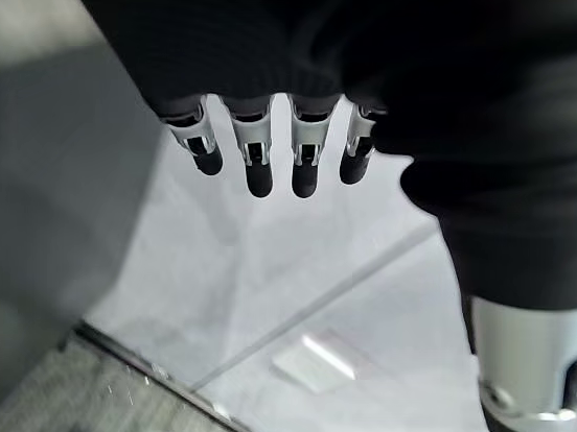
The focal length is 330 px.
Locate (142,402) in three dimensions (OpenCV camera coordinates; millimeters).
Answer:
(-291, 373, 625)

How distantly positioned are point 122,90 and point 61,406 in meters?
0.627

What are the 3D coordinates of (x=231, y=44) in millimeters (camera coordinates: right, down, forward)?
(-12, -35, 71)

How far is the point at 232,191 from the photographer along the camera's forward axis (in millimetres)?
356

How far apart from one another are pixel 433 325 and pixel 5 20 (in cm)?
39.1

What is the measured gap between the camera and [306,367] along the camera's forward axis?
1.565 feet

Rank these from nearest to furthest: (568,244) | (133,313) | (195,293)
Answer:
(568,244), (195,293), (133,313)

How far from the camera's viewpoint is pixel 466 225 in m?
0.069

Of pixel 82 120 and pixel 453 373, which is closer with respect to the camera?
pixel 82 120

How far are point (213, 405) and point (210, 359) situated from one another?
0.180 meters

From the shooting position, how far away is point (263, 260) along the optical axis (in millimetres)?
392

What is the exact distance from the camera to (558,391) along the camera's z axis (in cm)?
8.1

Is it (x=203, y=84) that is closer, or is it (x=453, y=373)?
(x=203, y=84)

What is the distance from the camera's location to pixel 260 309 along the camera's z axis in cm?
44.4

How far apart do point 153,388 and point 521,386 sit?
727mm

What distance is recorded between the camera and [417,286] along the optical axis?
1.079ft

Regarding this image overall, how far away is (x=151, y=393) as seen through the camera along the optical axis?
641 millimetres

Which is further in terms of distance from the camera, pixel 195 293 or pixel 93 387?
pixel 93 387

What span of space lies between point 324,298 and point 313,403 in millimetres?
255

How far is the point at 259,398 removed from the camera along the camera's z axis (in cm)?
58.0

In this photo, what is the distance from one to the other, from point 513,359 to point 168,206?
38.3 cm

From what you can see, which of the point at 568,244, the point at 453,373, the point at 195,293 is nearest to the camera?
the point at 568,244

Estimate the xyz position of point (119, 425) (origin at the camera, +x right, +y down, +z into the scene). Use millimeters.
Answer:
(-319, 395, 587)
